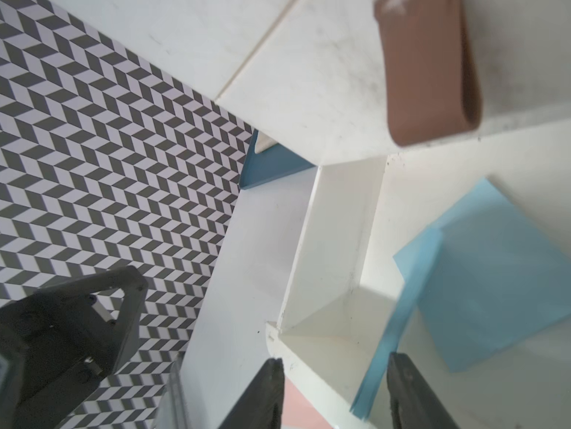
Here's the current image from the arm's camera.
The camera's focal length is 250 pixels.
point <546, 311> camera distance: 3.9 inches.
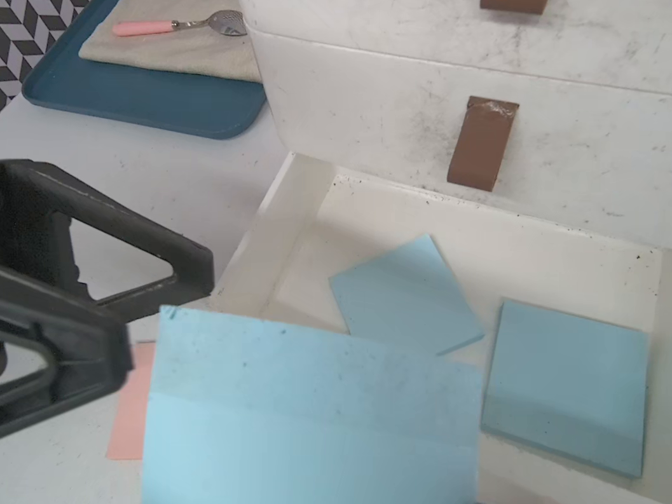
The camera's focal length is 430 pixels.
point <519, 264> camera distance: 12.1 inches.
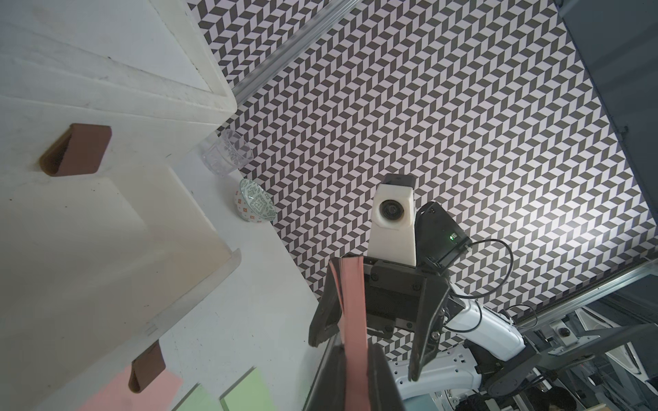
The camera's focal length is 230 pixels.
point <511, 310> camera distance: 28.3 inches.
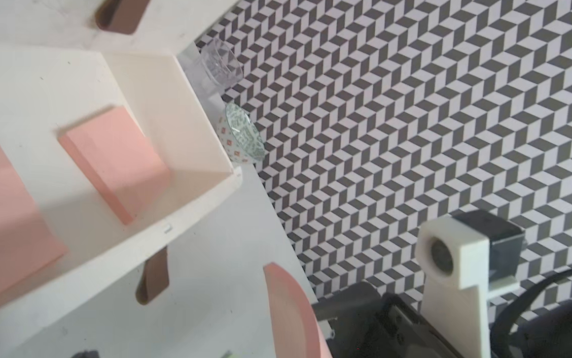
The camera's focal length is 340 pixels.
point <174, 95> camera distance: 12.2 inches.
